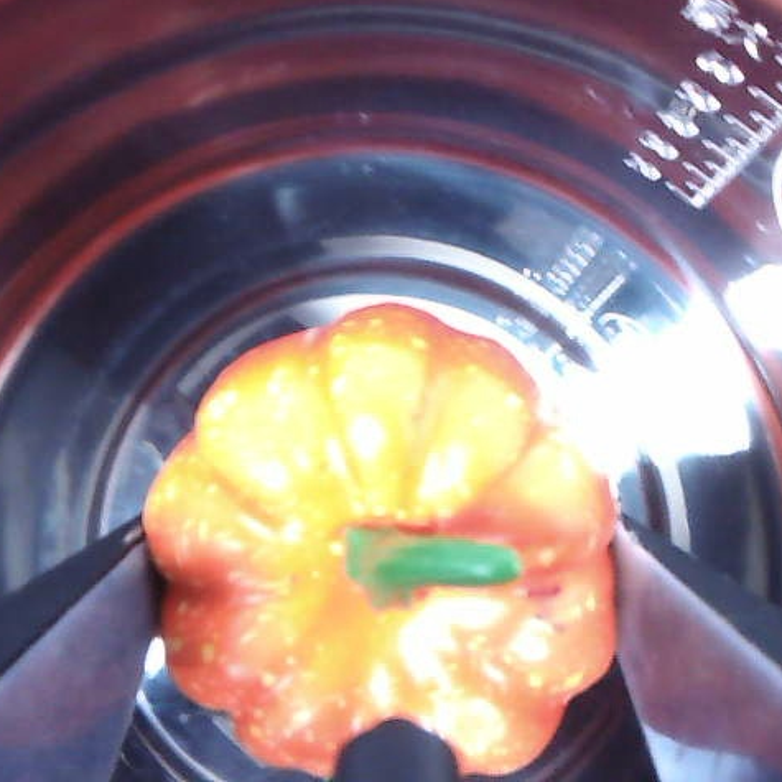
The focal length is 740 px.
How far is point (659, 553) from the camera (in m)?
0.117
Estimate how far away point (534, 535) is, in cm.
11.3
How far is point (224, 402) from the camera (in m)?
0.118
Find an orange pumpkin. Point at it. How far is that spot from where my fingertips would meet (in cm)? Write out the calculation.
Where the fingertips would meet: pixel (384, 527), depth ~ 13.4 cm
Orange pumpkin: pixel (381, 568), depth ~ 10.5 cm
Forward = object depth - fingertip depth = 10.5 - 13.4 = -2.9 cm
Right of the fingertips ~ 0.0 cm
Down from the fingertips ~ 0.0 cm
Total distance = sqrt(forward**2 + right**2 + down**2) = sqrt((-2.9)**2 + 0.0**2 + 0.0**2) = 2.9 cm
